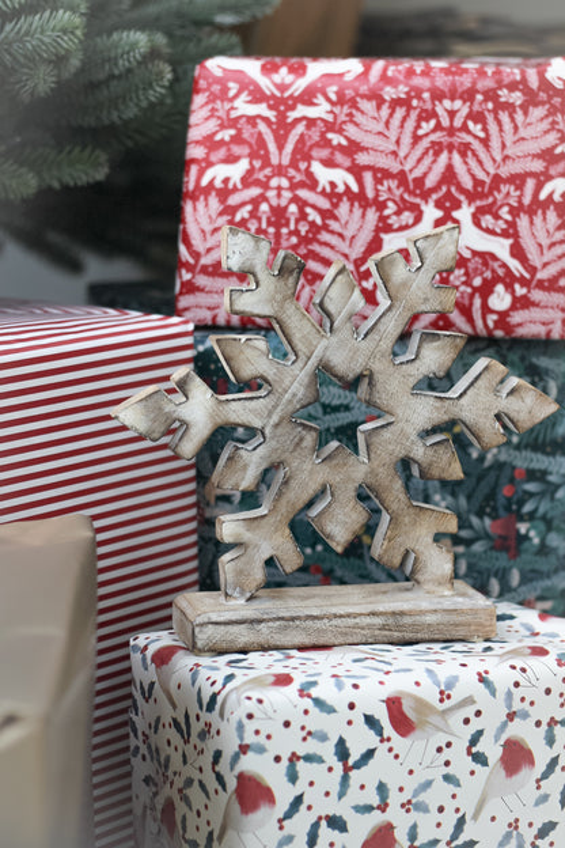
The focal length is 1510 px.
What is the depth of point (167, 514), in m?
0.816
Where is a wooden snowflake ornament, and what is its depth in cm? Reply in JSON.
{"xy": [338, 462], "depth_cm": 74.9}
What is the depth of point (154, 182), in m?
1.012
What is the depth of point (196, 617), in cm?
73.0
